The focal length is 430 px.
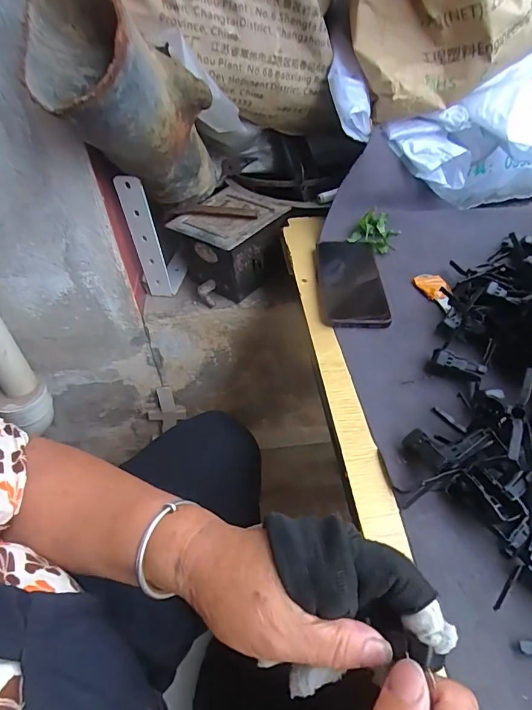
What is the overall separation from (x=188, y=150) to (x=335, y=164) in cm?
32.5

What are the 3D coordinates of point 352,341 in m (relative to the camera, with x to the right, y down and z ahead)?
(0.096, -0.014, 0.473)

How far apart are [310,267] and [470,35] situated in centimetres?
36.1

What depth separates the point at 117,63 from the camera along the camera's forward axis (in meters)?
0.348

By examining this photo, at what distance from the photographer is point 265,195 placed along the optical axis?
2.219 ft

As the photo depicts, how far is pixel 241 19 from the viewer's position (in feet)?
1.712

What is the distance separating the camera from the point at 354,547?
0.727ft

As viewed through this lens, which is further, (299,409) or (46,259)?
(299,409)

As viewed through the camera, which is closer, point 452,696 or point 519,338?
point 452,696

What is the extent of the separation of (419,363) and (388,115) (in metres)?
0.376

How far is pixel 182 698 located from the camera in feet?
1.820

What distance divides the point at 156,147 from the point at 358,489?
41.5 centimetres

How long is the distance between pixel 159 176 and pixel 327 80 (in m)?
0.273

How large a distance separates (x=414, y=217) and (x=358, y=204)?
0.315ft

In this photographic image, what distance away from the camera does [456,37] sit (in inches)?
22.24

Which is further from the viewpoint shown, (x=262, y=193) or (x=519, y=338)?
(x=262, y=193)

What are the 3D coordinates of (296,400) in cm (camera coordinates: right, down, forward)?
(6.1, 9.1, 85.8)

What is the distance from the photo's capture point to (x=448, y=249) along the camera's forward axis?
23.98 inches

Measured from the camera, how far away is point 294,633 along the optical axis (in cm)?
20.3

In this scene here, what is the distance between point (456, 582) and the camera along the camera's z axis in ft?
0.976

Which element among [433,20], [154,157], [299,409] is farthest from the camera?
[299,409]

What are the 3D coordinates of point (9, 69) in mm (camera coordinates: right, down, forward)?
(-249, -278, 415)

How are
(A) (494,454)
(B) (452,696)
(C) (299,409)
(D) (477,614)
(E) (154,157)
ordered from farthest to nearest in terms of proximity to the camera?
(C) (299,409) > (E) (154,157) > (A) (494,454) > (D) (477,614) > (B) (452,696)
